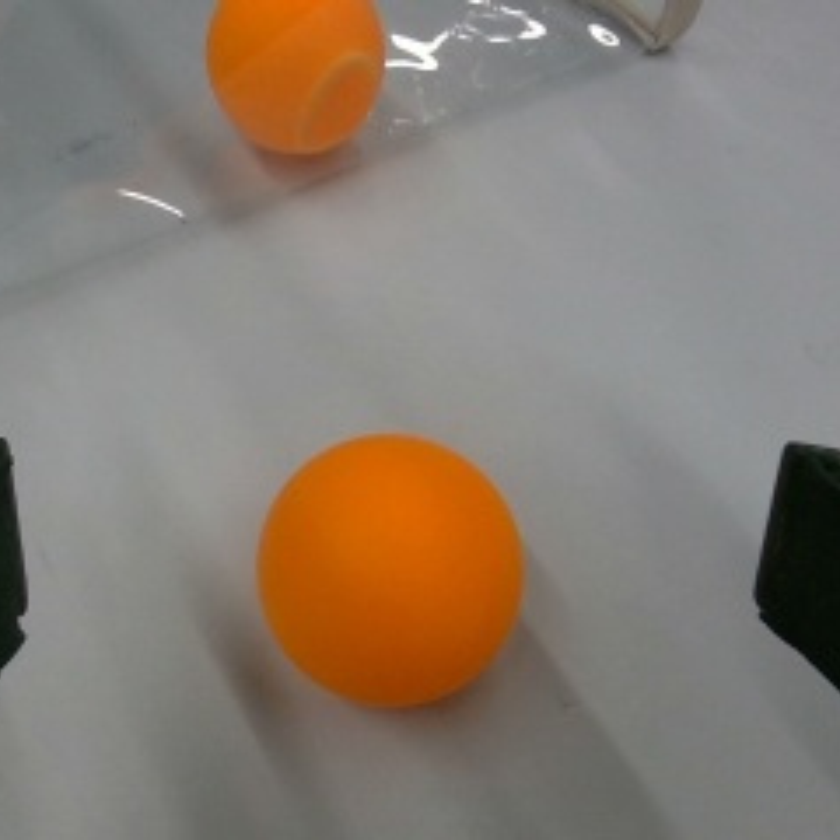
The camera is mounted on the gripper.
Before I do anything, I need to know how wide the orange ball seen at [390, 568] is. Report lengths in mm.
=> 38mm.
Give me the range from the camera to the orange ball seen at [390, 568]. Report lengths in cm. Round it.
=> 10cm.
